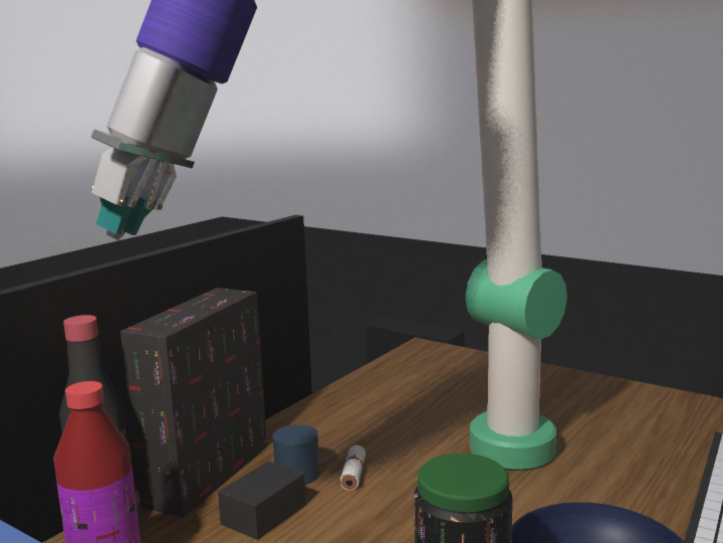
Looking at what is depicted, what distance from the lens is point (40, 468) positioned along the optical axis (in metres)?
1.088

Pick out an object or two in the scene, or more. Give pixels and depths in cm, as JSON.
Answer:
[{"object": "battery", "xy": [352, 468], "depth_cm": 89.8}, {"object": "bottle", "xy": [97, 489], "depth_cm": 67.7}, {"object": "jar", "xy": [463, 519], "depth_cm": 62.0}, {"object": "box", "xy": [262, 500], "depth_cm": 80.1}]

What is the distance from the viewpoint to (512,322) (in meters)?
0.883

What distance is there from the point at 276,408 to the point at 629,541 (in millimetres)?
854

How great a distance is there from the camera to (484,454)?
933 millimetres

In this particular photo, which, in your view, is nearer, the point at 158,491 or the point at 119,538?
the point at 119,538

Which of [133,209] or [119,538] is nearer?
[133,209]

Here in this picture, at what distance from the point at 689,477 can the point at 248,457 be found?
51.6 cm

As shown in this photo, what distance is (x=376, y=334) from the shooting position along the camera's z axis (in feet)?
9.414

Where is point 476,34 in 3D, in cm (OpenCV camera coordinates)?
(11.9, -24.5, 81.9)

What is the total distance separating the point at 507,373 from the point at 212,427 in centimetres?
34.2

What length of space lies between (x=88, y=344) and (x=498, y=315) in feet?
1.441

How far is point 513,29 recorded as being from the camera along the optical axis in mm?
796

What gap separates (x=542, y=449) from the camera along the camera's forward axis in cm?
92.0

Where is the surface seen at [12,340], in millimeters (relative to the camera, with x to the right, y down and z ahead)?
(-453, 89, 1030)

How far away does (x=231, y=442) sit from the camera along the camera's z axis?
0.921 meters

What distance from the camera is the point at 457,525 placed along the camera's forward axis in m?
0.620
